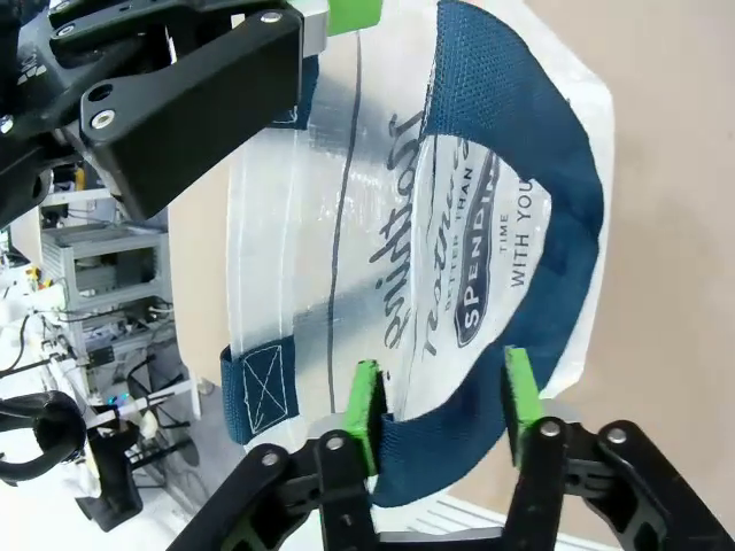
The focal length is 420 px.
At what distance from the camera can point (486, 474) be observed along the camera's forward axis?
0.390 m

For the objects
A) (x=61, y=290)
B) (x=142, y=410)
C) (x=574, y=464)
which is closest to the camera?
(x=574, y=464)

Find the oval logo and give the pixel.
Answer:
(477, 264)

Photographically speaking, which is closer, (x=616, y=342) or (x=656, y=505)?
(x=656, y=505)

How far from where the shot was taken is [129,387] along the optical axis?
1.727 m

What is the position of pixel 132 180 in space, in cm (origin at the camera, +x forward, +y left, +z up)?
(7.1, 4.6, 2.0)

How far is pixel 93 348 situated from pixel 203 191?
1.258m

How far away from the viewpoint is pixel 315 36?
9.2 cm

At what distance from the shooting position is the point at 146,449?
72.33 inches

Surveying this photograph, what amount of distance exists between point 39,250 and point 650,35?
1587mm

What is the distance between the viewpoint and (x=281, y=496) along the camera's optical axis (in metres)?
0.091

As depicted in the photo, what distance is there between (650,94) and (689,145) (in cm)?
5.2

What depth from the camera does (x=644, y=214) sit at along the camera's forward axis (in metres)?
0.283

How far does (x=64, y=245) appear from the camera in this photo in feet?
3.897

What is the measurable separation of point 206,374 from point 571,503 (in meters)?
0.509

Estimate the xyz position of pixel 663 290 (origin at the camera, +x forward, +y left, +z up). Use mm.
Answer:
(286, -246, -6)

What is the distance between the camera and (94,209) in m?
1.584

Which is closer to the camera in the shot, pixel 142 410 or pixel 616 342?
pixel 616 342
